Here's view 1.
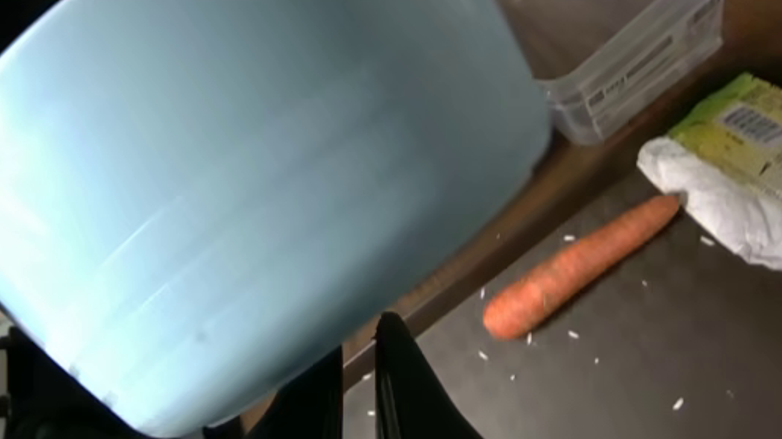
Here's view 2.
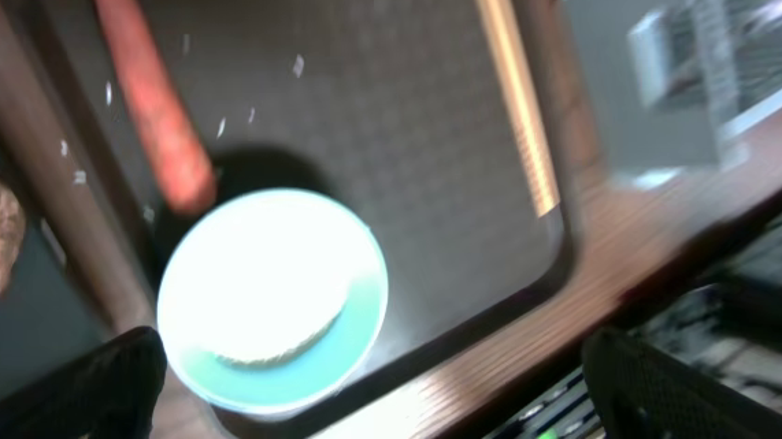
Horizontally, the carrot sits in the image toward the left.
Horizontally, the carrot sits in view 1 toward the right.
